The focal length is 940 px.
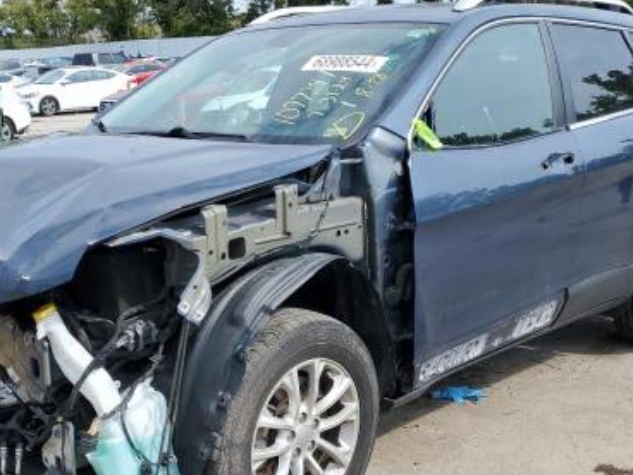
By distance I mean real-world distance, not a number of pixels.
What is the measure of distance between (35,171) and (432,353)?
171 centimetres

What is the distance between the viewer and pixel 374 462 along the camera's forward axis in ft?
13.3

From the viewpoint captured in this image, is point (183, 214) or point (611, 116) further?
point (611, 116)

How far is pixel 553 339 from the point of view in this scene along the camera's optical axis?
5866 millimetres

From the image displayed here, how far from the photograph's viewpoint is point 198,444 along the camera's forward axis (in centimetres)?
294

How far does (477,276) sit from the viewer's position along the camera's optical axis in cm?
397

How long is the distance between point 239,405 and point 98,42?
2729 inches

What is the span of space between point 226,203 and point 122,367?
673 millimetres

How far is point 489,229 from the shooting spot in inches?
157

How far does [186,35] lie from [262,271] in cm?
6081

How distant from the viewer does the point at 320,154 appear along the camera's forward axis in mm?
3497

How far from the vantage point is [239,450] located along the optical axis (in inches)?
118

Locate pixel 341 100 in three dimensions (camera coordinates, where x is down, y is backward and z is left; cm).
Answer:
(-55, -389, -10)

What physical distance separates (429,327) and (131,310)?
1292 millimetres

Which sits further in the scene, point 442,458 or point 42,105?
point 42,105

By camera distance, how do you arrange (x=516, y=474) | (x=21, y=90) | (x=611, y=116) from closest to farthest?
(x=516, y=474)
(x=611, y=116)
(x=21, y=90)

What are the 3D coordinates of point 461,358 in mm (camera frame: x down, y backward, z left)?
(522, -4065, -622)

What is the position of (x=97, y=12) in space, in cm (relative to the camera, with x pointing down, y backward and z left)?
(-1595, -6732, 1562)

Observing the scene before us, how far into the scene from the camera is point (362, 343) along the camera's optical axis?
345 cm

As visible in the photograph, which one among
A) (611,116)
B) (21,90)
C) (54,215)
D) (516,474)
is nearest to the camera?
(54,215)

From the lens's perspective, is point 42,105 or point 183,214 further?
point 42,105

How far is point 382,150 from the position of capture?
3.63m

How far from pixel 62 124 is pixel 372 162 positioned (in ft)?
77.2
